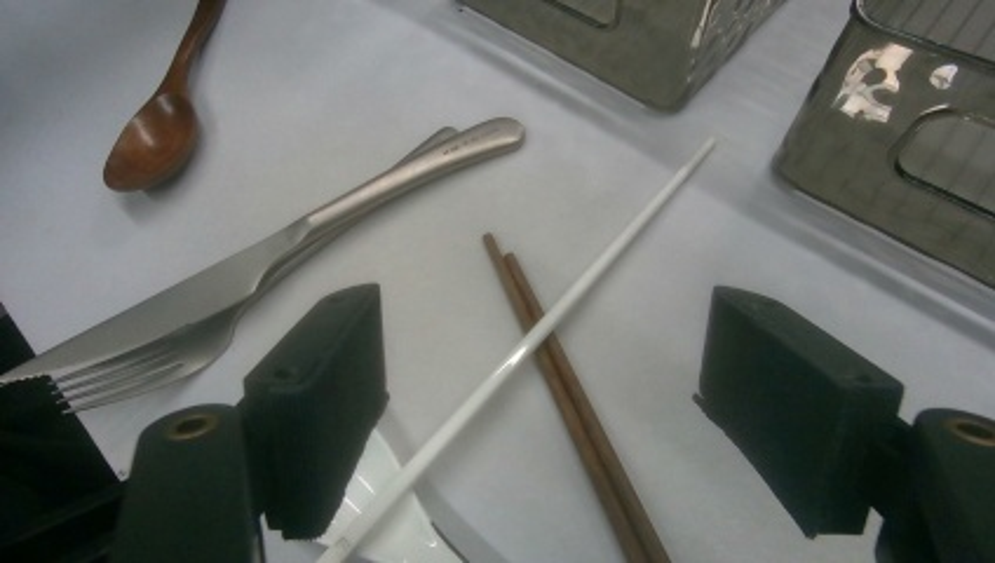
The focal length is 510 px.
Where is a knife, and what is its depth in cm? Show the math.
Position in the image: (235, 280)
Edge pixels: (255, 244), (276, 281)
Apparent size = sqrt((276 - 255)^2 + (281 - 244)^2) = 43 px
Actual size ≈ 1.7 cm
Depth = focal length * actual size / apparent size = 510 * 1.7 / 43 = 20.2 cm
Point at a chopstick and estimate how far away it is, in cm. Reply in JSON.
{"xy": [641, 528], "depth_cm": 16.5}
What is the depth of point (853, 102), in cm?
16.5
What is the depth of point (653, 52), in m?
0.21
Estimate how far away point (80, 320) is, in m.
0.23
